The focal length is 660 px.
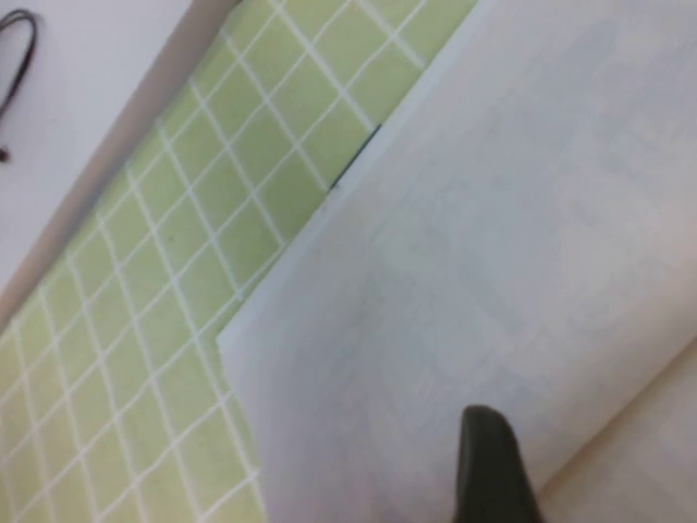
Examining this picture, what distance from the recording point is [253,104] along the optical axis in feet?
1.423

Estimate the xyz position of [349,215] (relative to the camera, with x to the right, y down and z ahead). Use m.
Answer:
(0.002, -0.032, 0.350)

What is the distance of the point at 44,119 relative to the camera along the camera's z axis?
0.608m

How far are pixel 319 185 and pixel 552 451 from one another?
203 mm

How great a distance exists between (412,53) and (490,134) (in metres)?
0.094

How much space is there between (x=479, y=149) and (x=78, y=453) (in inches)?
12.97

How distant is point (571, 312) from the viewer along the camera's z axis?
0.750 feet

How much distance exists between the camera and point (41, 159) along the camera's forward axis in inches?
23.23

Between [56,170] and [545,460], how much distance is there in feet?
1.591

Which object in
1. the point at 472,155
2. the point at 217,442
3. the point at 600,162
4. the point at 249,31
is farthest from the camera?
the point at 249,31

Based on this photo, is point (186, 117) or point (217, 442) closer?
point (217, 442)

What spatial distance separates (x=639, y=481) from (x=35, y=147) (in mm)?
567

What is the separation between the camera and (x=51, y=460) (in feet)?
1.505

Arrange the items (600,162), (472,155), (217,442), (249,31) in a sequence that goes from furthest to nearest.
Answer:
(249,31), (217,442), (472,155), (600,162)

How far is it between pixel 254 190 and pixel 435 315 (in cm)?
18.0

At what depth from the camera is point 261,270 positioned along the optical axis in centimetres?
38.8

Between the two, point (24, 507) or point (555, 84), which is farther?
point (24, 507)

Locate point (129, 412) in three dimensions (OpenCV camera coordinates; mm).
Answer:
(-139, 87, 425)

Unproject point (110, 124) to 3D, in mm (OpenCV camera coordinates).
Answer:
(-190, -122, 539)

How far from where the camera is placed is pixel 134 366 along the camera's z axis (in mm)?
434

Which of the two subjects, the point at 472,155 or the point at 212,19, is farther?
the point at 212,19

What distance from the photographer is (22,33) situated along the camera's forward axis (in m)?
0.688

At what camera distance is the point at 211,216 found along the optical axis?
1.408 ft
